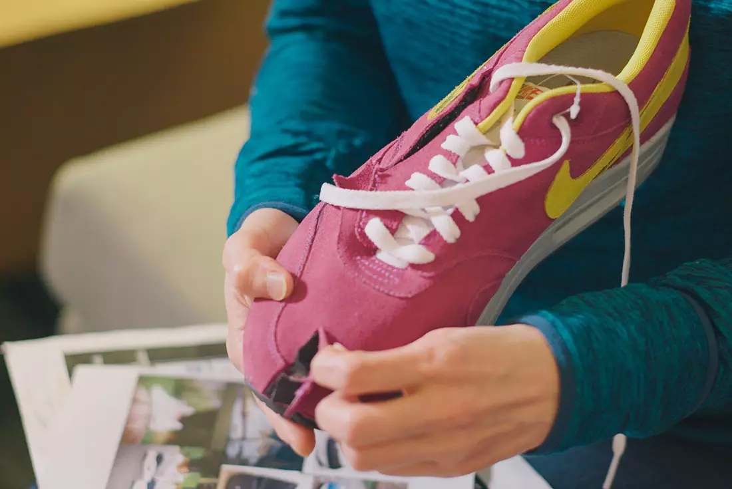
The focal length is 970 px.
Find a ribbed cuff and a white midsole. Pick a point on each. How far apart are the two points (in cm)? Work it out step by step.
Ribbed cuff: at (563, 379), depth ≈ 49.2 cm
White midsole: at (579, 218), depth ≈ 58.8 cm
Difference across the image ≈ 8.9 cm
Depth difference = 58.8 - 49.2 = 9.6 cm
Total distance = √(difference across the image² + depth difference²) = √(8.9² + 9.6²) = 13.1 cm
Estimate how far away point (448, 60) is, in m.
0.67
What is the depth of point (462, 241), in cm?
52.7
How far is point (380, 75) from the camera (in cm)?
77.8
